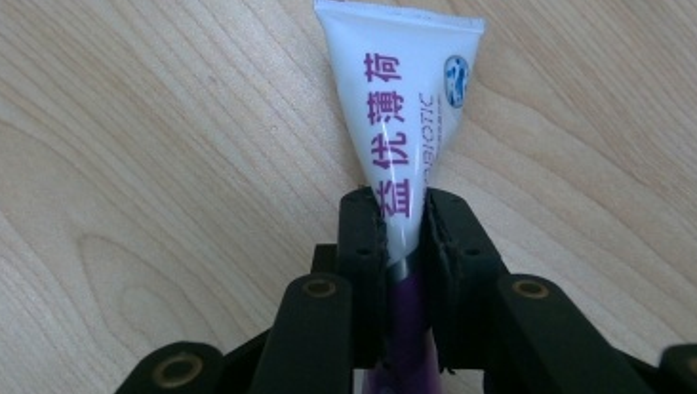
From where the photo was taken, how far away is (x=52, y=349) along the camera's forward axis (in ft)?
0.40

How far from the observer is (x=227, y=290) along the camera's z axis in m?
0.12

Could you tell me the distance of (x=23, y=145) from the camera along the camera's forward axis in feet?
0.42

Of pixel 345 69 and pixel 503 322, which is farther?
pixel 345 69

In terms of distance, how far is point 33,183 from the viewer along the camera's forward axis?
0.13 m

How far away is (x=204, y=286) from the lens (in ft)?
0.40

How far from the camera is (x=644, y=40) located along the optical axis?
129 millimetres

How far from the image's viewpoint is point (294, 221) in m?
0.12

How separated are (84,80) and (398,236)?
11.0 centimetres

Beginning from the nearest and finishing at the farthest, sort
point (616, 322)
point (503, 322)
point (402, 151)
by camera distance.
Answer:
point (503, 322) < point (402, 151) < point (616, 322)

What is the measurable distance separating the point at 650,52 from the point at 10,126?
201 millimetres

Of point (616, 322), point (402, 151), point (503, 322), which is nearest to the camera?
point (503, 322)

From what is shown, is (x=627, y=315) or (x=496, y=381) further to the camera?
(x=627, y=315)

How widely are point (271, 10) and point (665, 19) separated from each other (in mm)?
127

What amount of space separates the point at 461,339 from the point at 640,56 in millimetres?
114

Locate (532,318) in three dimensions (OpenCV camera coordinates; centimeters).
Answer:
(2.9, 1.9, 6.3)

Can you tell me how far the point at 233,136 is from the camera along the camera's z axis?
12.7cm

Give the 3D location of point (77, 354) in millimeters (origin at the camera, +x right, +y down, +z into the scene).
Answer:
(-79, 46, 122)

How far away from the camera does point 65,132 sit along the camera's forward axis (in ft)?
0.42

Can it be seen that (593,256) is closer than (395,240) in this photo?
No

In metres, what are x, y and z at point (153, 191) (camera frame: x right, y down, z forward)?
(-0.059, -0.002, 0.126)

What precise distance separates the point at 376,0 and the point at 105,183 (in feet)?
0.33

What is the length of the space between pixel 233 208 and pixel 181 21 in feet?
0.20
